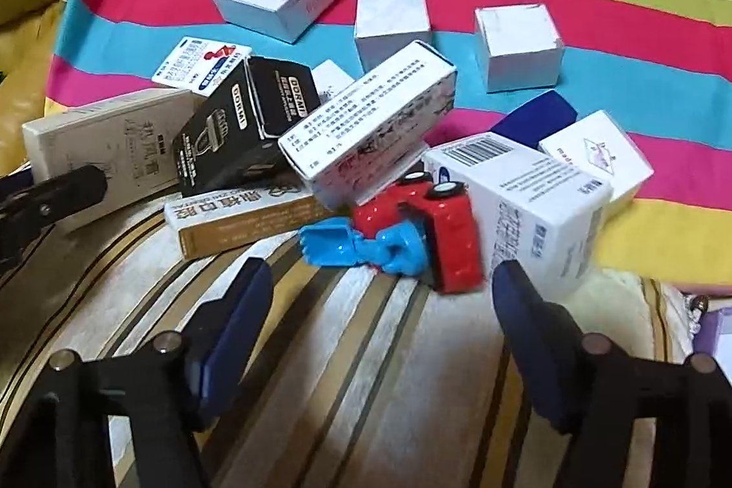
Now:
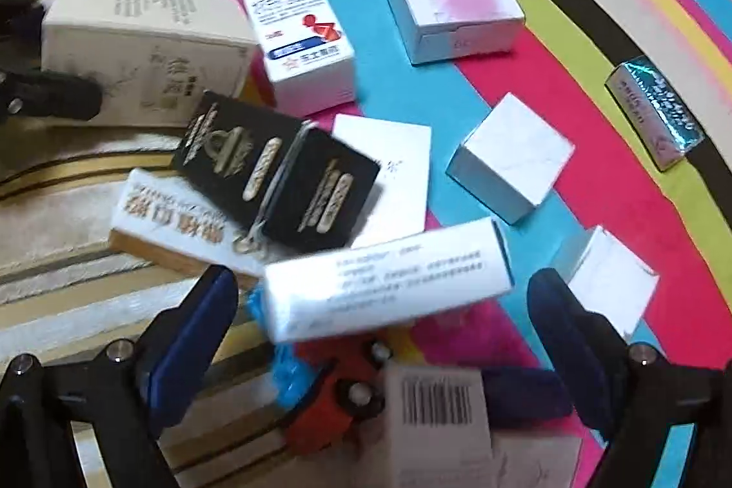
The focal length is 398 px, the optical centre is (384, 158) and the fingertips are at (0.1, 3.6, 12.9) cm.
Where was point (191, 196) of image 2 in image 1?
[217, 193]
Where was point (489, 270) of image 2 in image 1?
[431, 64]
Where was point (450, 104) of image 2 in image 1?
[331, 41]
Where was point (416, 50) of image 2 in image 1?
[287, 32]
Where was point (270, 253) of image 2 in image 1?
[297, 188]
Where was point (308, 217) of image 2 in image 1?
[288, 110]
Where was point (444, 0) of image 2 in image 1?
out of view
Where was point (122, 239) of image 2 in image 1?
[192, 237]
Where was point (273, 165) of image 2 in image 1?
[244, 95]
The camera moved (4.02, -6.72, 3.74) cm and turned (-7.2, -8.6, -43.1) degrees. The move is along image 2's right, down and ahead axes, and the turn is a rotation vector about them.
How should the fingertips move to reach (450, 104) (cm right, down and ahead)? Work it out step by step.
Same point in image 1: (331, 41)
Lens distortion: small
Without the rotation = (331, 41) rotated by (7.2, 8.6, 43.1) degrees = (503, 5)
Parallax in y = 5 - 104 = -99 px
Pixels from centre = 5 - 158 = -153 px
Depth = (focal length * move down - pixels from centre * move ahead) / parallax = (398 * (-6.72) - (-153) * 3.74) / (-99) = (-2674.56 - (-572.22)) / (-99) = -2102.34 / (-99) = 21.2 cm
Right of the camera = (x - centre x) * depth / focal length = (450 - 384) * 21.2 / 398 = 3.5 cm
Down from the camera = (y - centre y) * depth / focal length = (104 - 158) * 21.2 / 398 = -2.9 cm
Offset = (right, down, depth) - fingertips = (3.5, -2.9, 21.2) - (0.1, 3.6, 12.9) = (3.4, -6.5, 8.3) cm
Is that point where the fingertips would close? no
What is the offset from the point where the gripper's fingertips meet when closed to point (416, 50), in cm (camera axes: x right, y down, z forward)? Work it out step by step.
Same point in image 1: (287, 32)
Lens distortion: too large to triangulate
Estimated depth ≈ 21.0 cm
Right of the camera ≈ 1.7 cm
Down from the camera ≈ -5.9 cm
Offset = (right, down, depth) - fingertips = (1.7, -5.9, 21.0) - (0.1, 3.6, 12.9) = (1.6, -9.5, 8.1) cm
Is that point where the fingertips would close? no
